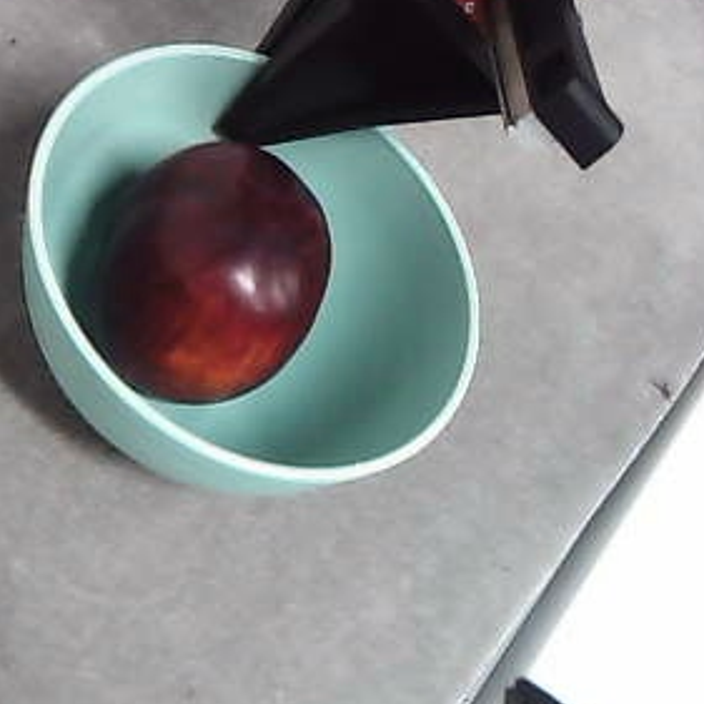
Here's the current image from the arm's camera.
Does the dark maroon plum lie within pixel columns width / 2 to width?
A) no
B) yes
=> A)
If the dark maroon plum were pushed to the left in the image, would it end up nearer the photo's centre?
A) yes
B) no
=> B)
